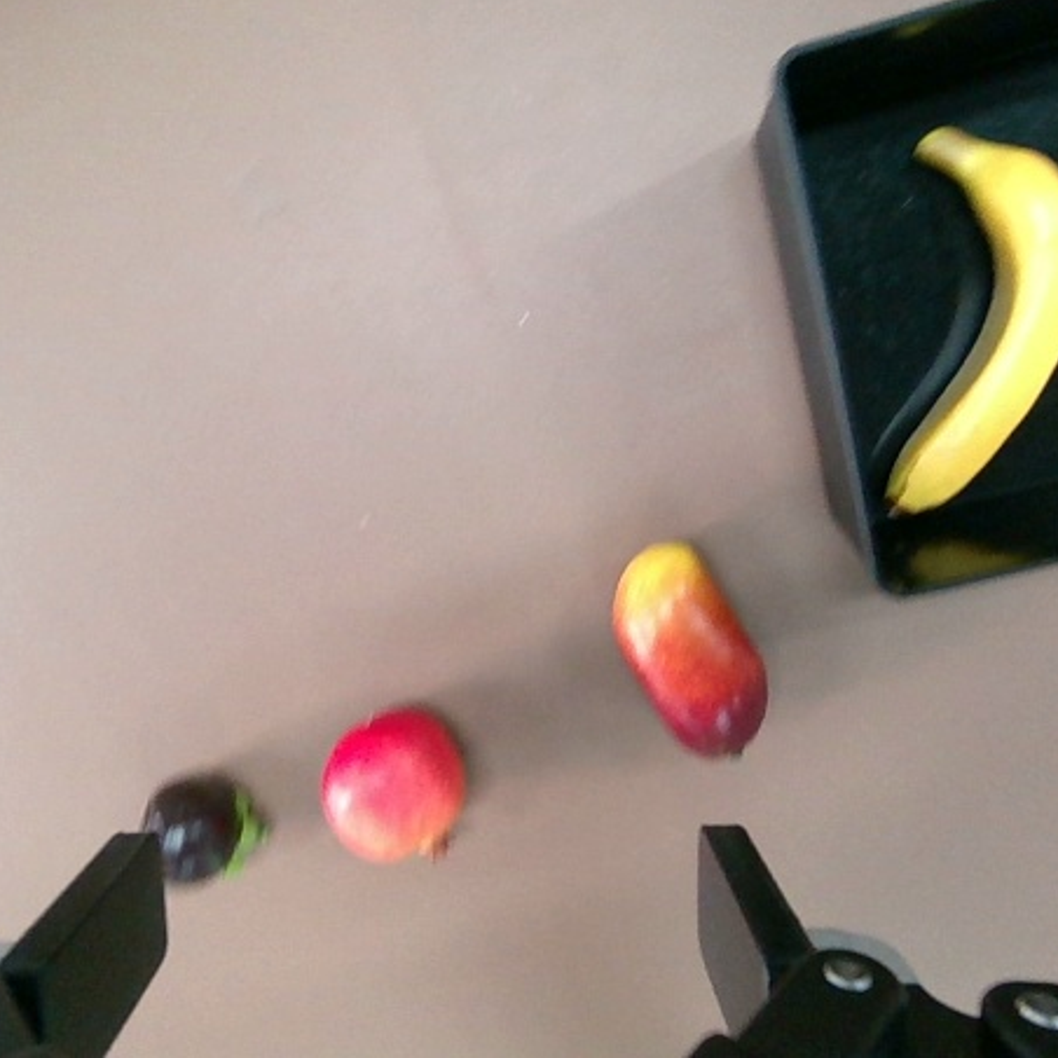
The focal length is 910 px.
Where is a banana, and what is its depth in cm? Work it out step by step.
Pixel: (1026, 202)
Opposite edges: (979, 472), (1008, 145)
Size in pixels = √((1008 - 979)² + (472 - 145)²) = 328 px
Physical size ≈ 16.0 cm
Distance from the camera = focal length · physical size / size in pixels = 910 · 16.0 / 328 = 44.4 cm
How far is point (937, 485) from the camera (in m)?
0.466
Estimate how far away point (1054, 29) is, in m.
0.423
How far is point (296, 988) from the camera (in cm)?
58.7
